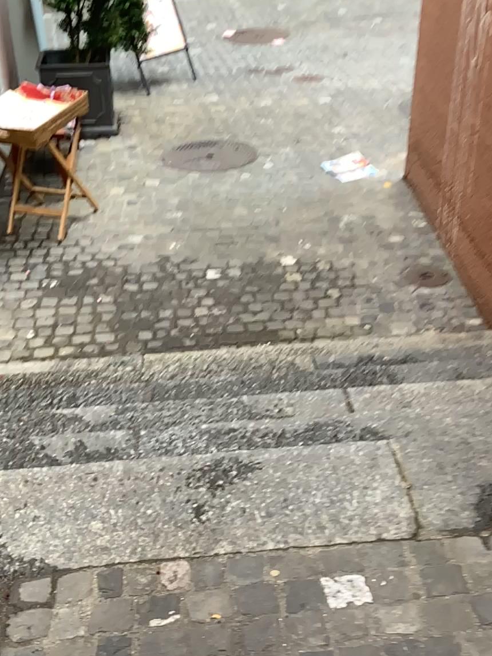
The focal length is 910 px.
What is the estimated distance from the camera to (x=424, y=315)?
478cm

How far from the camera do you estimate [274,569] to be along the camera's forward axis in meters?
2.14

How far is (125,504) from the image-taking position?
2.35m

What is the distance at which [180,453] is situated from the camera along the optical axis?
2.63m

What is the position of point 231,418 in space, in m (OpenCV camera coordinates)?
(-0.05, 0.30, 2.98)

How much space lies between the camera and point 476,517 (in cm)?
227

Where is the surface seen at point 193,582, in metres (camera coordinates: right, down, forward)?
(-0.12, 0.59, 2.11)

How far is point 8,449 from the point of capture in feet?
9.52

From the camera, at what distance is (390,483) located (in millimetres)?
2393

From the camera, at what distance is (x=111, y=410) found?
332 centimetres

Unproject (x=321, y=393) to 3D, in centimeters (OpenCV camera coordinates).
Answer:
(28, 24, 331)

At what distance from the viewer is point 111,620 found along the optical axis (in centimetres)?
201
